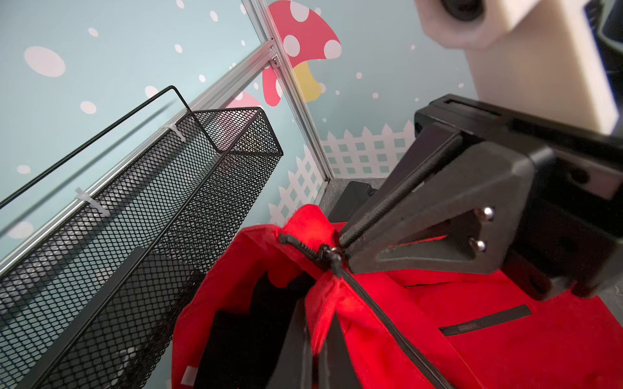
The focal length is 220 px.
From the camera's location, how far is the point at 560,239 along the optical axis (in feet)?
0.281

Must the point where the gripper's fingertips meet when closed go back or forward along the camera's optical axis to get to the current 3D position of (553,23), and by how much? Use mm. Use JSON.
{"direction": "back", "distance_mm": 28}

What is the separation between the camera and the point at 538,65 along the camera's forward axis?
0.259 feet

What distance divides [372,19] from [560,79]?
1.611ft

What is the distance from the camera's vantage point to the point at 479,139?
3.75 inches

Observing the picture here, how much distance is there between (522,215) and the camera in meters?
0.093

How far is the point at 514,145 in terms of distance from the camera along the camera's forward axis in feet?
0.276

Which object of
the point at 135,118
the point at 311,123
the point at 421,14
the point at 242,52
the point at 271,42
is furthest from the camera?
the point at 311,123

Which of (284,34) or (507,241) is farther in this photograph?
(284,34)

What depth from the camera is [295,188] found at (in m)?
0.685

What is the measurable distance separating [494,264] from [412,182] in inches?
2.12

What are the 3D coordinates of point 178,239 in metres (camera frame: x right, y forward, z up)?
(-0.130, 0.208, -0.045)

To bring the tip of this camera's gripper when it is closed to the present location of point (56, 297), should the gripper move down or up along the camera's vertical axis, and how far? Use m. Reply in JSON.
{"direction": "down", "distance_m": 0.065}

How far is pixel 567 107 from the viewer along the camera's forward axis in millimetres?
80

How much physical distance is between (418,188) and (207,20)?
0.525 meters

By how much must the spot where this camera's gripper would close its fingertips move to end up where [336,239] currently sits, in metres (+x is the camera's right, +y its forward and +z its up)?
(0.011, 0.015, 0.026)

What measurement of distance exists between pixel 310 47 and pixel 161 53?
0.330 m

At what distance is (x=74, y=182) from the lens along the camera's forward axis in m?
0.275

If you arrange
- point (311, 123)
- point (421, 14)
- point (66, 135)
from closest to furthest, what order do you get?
point (421, 14), point (66, 135), point (311, 123)

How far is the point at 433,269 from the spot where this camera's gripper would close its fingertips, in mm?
64

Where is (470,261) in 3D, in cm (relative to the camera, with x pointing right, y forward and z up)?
(7.5, 10.5, -3.3)

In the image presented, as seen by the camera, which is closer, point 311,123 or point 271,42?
point 271,42

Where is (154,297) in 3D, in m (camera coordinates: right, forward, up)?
(-0.143, 0.194, -0.091)

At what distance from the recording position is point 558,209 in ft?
0.269

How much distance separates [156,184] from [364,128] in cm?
53.1

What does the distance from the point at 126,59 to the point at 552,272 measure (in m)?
0.493

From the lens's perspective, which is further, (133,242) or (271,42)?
(271,42)
